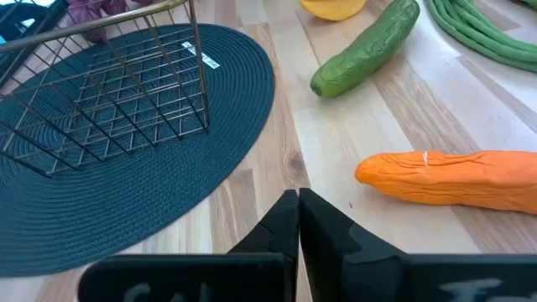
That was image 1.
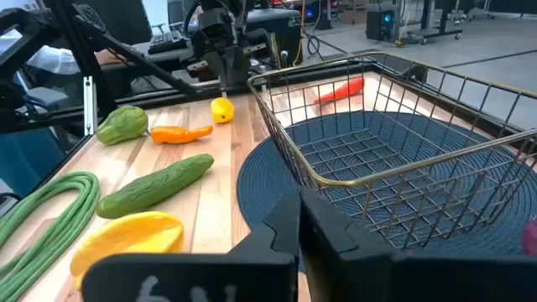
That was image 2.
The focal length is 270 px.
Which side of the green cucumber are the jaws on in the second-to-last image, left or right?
left
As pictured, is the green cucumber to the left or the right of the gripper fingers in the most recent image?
left
